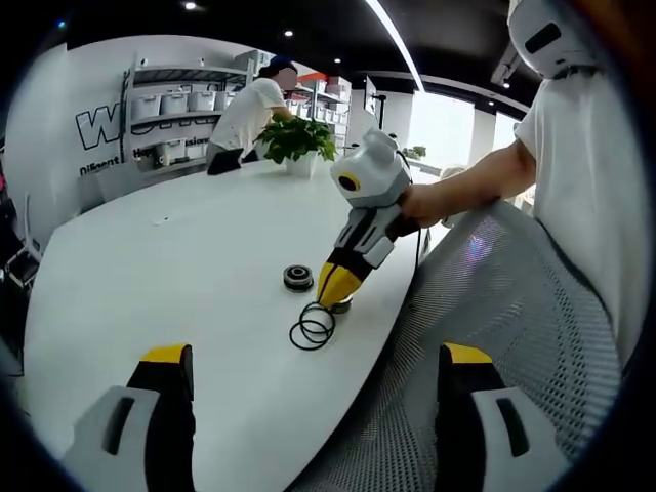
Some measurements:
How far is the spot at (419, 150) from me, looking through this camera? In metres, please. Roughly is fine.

3.90

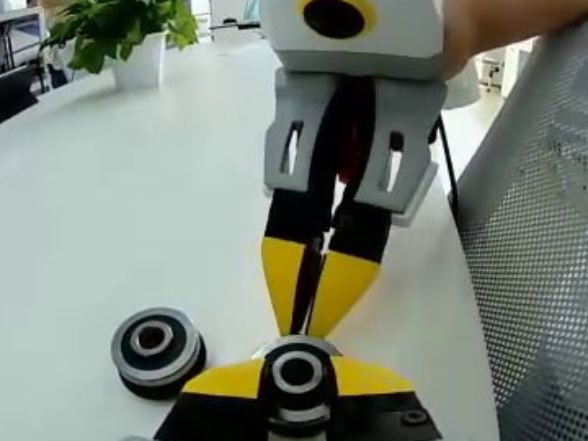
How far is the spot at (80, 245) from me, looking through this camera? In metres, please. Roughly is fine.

0.22

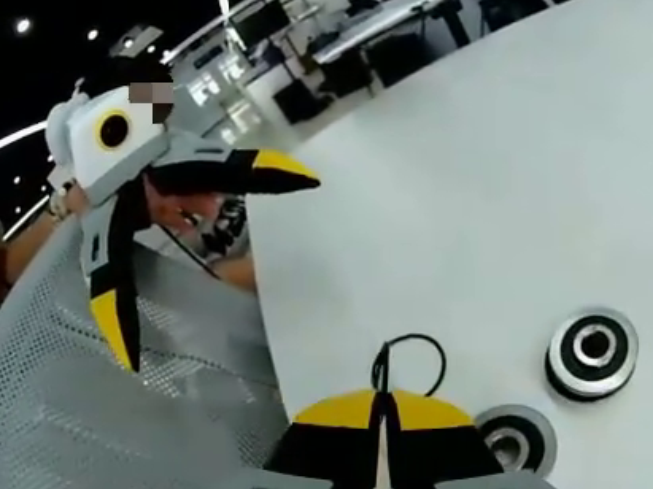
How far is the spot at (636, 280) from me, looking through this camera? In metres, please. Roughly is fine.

0.12

